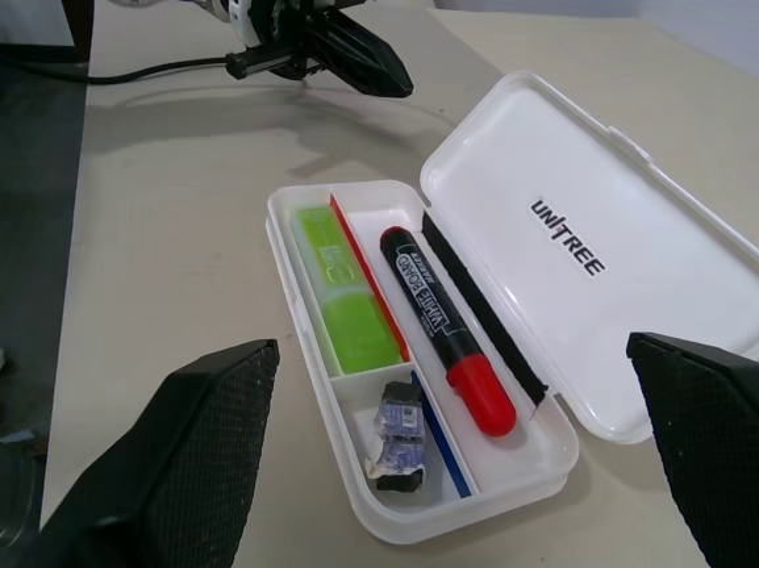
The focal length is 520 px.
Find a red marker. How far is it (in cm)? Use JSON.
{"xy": [471, 375], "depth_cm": 22.7}
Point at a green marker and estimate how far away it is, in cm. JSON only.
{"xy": [351, 314], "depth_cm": 24.3}
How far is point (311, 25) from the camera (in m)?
0.315
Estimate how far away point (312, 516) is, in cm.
18.3
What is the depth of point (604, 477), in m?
0.208
